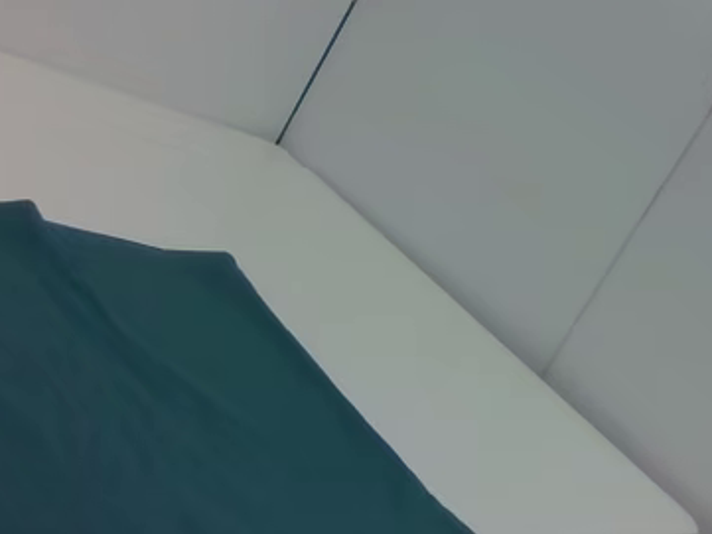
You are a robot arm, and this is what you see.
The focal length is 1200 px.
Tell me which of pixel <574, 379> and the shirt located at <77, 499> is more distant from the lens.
Pixel <574, 379>.
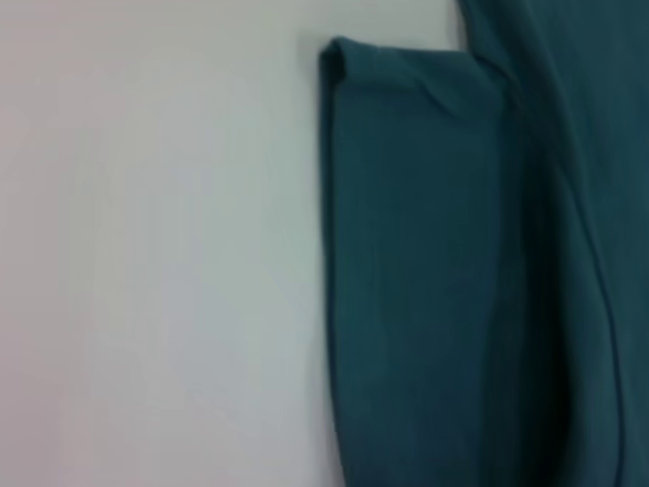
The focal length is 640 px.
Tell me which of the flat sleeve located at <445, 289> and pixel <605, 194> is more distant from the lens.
Pixel <605, 194>.
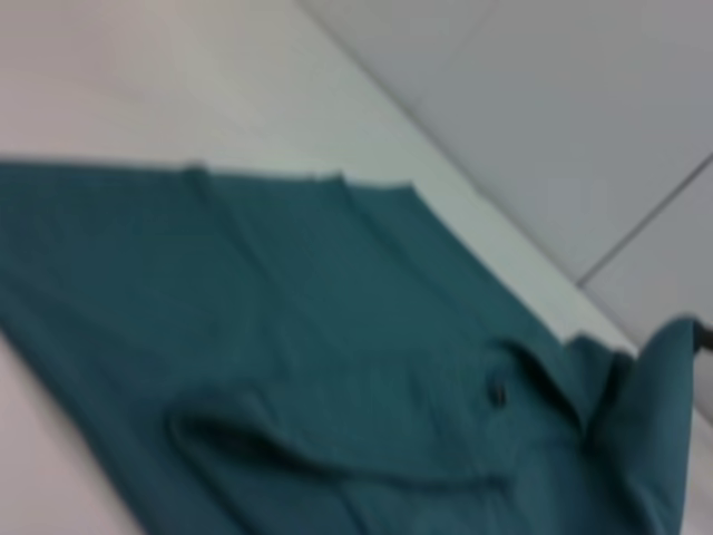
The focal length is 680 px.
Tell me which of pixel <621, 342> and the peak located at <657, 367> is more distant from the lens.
Pixel <621, 342>.
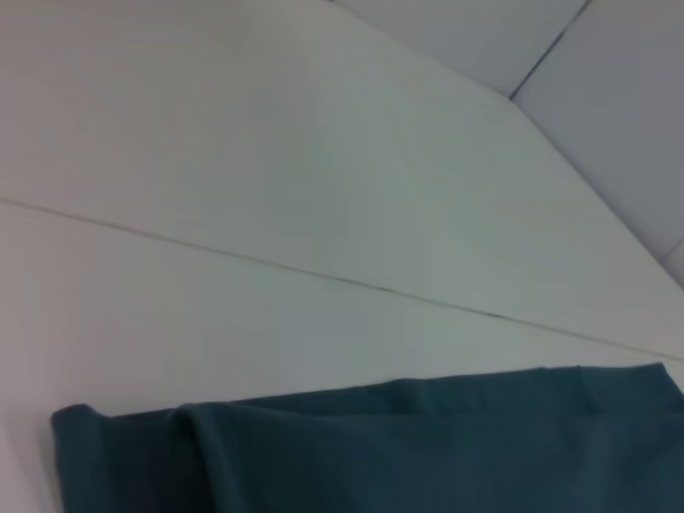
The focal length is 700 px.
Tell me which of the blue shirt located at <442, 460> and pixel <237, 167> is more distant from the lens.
Pixel <237, 167>.
